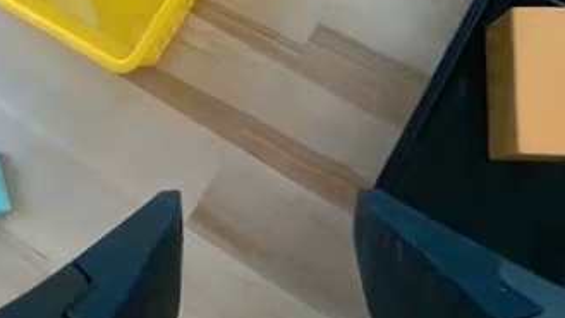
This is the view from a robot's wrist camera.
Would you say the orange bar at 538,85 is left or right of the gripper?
right
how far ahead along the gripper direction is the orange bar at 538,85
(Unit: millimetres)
115 millimetres
